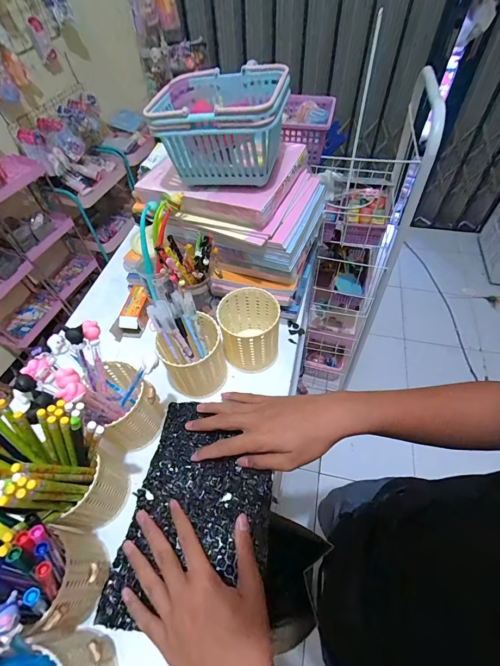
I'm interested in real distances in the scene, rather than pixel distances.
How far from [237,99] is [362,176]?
0.786m

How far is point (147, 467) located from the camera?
1.359 ft

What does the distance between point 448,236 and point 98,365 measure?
2.651 meters

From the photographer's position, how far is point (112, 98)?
1665 mm

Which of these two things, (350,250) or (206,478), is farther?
(350,250)

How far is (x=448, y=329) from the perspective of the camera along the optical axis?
1.827 metres

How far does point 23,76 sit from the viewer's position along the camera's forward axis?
4.248ft

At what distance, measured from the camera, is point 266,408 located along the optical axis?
0.408 m

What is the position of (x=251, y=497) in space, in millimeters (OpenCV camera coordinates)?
(2, 197, 388)

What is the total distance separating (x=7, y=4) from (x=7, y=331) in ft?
4.000

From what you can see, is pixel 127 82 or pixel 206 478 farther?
pixel 127 82

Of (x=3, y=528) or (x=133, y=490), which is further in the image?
(x=133, y=490)

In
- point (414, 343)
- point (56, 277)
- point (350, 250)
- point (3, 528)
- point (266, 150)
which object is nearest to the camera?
point (3, 528)

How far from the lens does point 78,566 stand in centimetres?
30.1

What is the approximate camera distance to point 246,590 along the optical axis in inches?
12.57

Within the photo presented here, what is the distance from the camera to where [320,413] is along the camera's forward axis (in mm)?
374

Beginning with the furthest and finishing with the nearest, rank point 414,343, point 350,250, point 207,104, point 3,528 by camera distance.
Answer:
point 414,343 → point 350,250 → point 207,104 → point 3,528

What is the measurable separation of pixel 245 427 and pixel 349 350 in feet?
3.420

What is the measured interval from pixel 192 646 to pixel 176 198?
0.474 m

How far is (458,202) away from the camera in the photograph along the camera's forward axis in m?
2.238

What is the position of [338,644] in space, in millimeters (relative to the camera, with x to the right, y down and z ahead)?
(114, 399, 414)

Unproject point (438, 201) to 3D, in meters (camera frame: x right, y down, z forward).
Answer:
(1.299, -0.907, 2.226)

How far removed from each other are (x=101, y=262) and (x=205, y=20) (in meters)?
1.299
